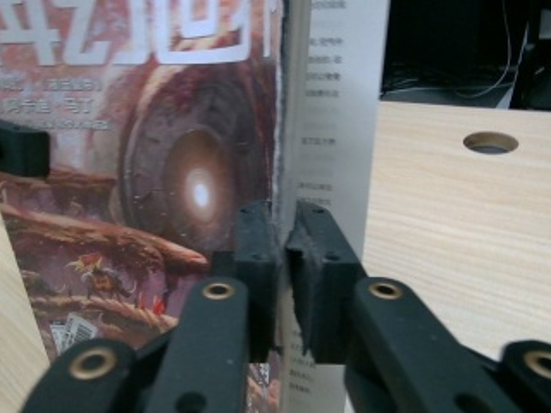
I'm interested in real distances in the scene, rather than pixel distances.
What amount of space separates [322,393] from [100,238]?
0.123 m

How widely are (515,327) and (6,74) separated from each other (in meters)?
0.311

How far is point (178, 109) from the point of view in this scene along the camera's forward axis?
0.440 feet

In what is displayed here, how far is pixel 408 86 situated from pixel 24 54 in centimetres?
146.0

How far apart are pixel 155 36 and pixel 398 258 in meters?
0.246

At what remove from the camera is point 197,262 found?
0.546 feet

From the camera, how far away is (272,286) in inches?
3.07

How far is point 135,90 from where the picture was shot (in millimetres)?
138

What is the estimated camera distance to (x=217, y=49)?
11.7 centimetres

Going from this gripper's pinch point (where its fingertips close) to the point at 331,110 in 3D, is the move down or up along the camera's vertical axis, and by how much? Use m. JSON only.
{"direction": "up", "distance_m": 0.035}

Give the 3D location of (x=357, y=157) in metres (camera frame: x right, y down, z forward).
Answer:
(0.025, -0.015, 0.119)

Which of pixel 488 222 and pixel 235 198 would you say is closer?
pixel 235 198

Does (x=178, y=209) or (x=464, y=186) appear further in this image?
(x=464, y=186)

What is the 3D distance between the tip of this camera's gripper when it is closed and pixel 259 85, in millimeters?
45

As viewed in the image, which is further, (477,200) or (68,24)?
(477,200)

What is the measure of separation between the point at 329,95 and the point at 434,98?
1387 millimetres

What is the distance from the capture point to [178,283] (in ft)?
0.572

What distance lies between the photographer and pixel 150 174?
154mm

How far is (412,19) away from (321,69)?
1.436m

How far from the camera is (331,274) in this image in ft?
0.252

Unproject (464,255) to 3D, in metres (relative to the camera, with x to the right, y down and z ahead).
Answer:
(0.143, 0.037, 0.296)

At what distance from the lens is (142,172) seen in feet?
0.507

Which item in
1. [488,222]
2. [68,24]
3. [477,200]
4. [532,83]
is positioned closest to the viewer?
[68,24]

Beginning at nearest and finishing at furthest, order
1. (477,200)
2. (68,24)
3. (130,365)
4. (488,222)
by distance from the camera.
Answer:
(130,365), (68,24), (488,222), (477,200)

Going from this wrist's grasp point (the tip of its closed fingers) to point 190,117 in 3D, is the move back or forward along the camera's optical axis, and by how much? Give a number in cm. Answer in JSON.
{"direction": "forward", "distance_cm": 2.1}

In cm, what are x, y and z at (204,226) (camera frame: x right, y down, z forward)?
(-3.1, 0.8, 15.8)

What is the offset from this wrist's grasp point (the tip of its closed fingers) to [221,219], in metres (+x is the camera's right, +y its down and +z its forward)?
(-0.022, -0.001, 0.039)
